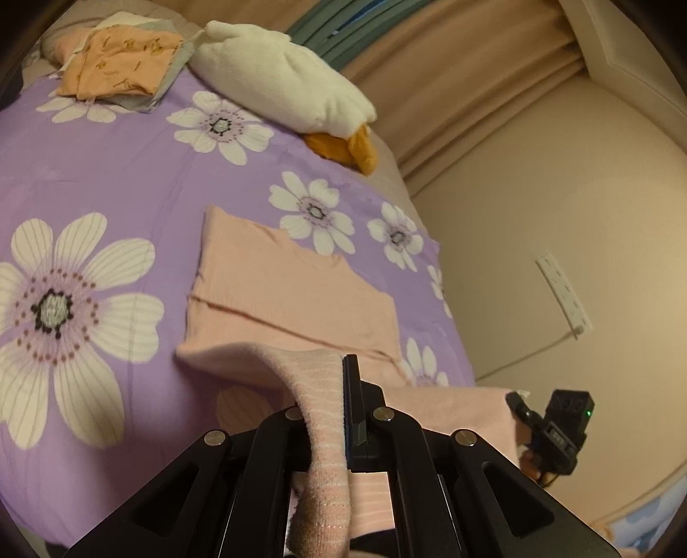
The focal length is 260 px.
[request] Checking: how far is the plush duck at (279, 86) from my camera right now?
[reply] approximately 17.1 inches
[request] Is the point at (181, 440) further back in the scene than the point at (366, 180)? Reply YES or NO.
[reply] NO
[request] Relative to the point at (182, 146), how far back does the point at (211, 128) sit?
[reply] approximately 3.4 inches
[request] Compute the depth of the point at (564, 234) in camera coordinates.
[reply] approximately 35.2 inches
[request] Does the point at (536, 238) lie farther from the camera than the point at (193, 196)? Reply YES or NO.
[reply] YES
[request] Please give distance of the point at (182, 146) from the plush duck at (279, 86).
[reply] approximately 9.9 inches
